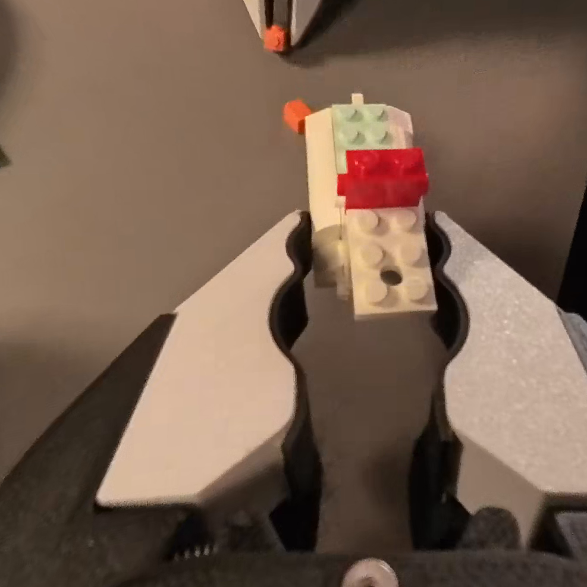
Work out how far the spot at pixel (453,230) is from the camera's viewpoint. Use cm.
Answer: approx. 11.5 centimetres
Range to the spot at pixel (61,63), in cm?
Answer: approx. 20.9 centimetres
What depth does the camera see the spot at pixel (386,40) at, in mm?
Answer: approx. 227 millimetres
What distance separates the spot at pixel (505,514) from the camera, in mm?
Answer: approx. 58 millimetres
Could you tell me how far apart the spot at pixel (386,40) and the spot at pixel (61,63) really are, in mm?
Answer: approx. 144 millimetres
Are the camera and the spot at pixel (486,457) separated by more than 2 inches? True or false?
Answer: true
